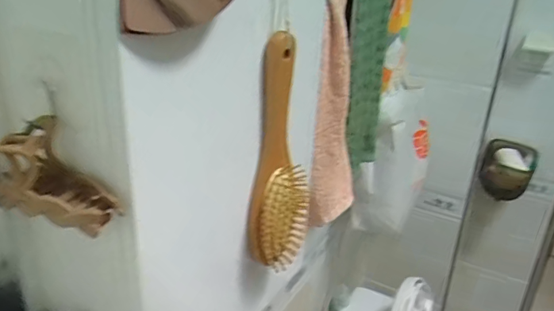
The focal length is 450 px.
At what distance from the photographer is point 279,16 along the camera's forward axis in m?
0.342

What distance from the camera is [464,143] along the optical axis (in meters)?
1.381

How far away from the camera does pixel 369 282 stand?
5.047 feet

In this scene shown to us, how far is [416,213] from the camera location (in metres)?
1.329

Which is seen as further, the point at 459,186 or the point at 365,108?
the point at 459,186

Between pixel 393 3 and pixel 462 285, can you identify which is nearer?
pixel 393 3

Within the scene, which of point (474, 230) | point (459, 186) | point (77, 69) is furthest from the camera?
point (474, 230)

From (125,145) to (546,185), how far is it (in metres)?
1.625

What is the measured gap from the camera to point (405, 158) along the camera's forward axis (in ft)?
3.191

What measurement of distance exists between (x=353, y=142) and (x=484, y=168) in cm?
72.5

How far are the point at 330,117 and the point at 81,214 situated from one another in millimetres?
371

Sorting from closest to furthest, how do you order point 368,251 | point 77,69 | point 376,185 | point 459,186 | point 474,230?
point 77,69
point 376,185
point 459,186
point 368,251
point 474,230

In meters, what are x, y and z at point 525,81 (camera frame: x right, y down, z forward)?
(0.760, -0.228, 1.368)

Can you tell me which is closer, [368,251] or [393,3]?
[393,3]

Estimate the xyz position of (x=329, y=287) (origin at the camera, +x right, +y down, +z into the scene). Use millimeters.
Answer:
(134, 341, 1150)

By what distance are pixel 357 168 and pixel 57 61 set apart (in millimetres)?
685

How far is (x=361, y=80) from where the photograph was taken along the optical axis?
0.779 m

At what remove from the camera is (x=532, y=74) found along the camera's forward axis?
137.3 centimetres

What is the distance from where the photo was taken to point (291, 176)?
1.310 feet

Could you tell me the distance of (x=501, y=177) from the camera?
4.260 feet

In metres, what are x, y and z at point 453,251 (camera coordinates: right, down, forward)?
(0.572, 0.313, 1.453)

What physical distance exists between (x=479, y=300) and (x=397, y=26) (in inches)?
51.03

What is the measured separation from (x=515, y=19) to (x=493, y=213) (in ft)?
2.162
